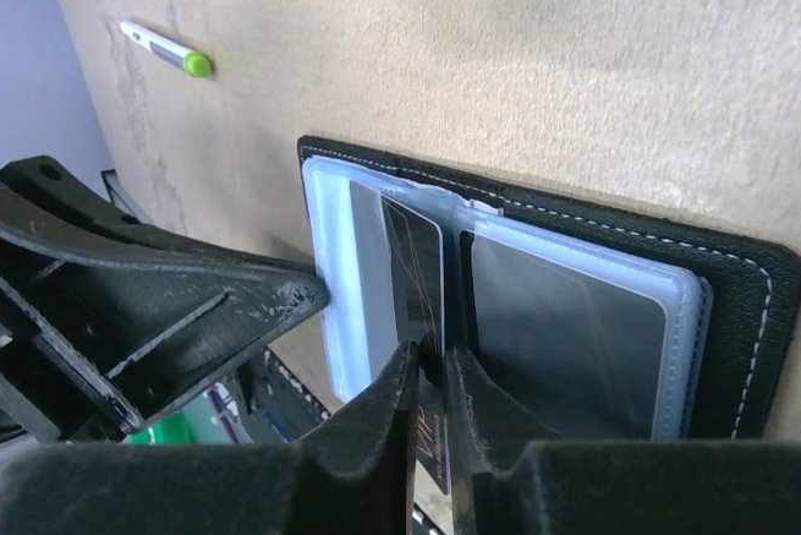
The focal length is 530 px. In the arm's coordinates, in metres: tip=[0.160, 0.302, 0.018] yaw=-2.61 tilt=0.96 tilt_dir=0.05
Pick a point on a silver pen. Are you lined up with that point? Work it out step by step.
Silver pen: pixel (164, 48)
Spot straight below the gripper: (432, 349)
Offset right in the picture: about -0.200 m
Offset up in the picture: about 0.068 m
Picture right, in the arm's axes = (cos(yaw), sin(yaw)) = (cos(-2.61), sin(-2.61)) = (-0.862, -0.507)
Picture up, in the arm's axes = (-sin(yaw), cos(yaw)) = (0.507, -0.862)
Move = offset right * picture right + offset up * picture up = -0.200 * (-0.862, -0.507) + 0.068 * (0.507, -0.862) = (0.207, 0.043) m
Goal = tip + move = (0.160, 0.302) + (0.207, 0.043) = (0.367, 0.345) m
Distance to move = sqrt(0.207^2 + 0.043^2) = 0.211 m
Lined up (within 0.02 m)? 0.211 >= 0.02, so no
